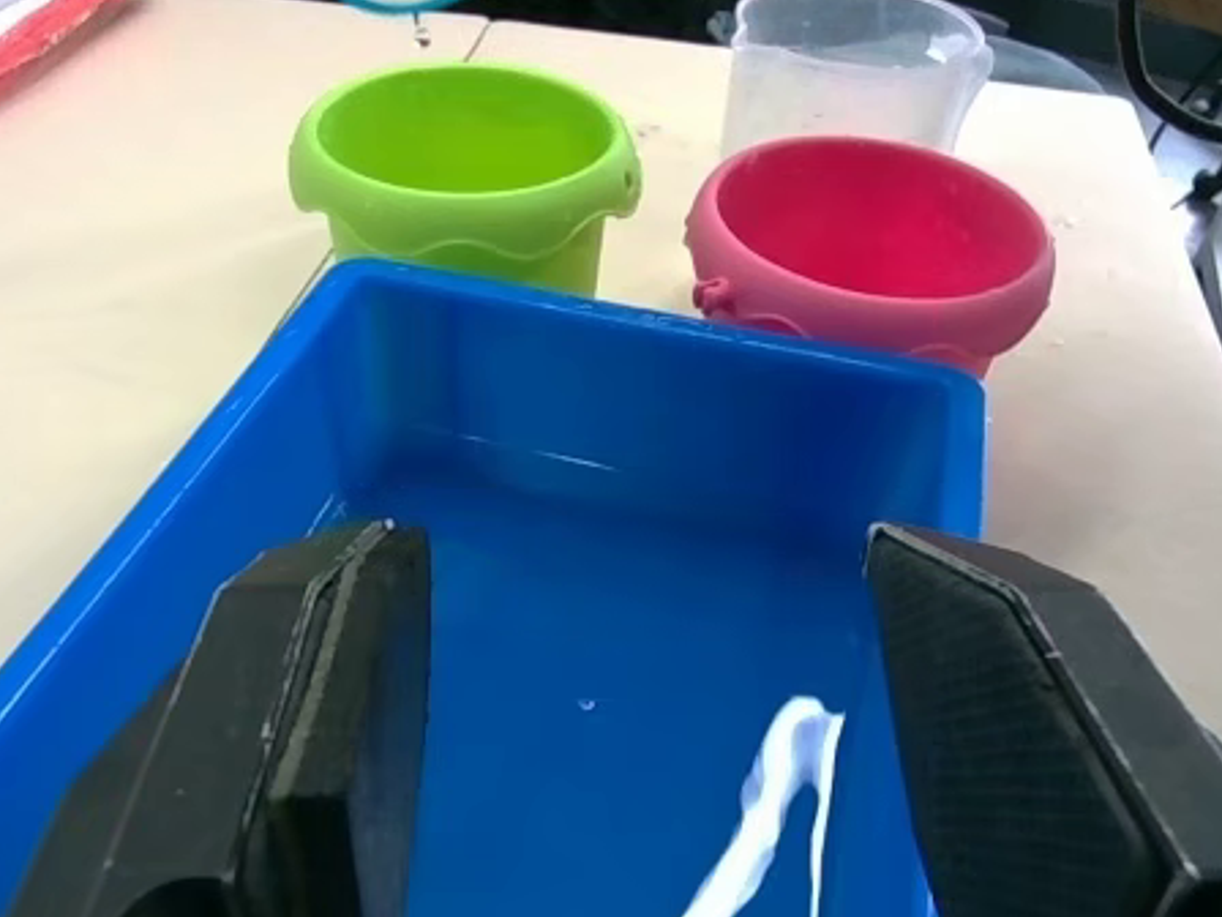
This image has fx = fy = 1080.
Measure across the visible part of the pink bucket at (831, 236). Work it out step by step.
Real size ≈ 11.1 cm
Endpoints: (694, 207), (1051, 283)
Apparent size = √((1051 − 694)² + (283 − 207)²) = 365 px
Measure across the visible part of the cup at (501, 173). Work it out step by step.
Real size ≈ 11.2 cm
Endpoints: (294, 142), (639, 195)
Apparent size = √((639 − 294)² + (195 − 142)²) = 349 px
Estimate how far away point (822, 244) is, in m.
0.384
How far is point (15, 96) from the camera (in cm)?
58.9
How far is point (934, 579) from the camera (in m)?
0.083
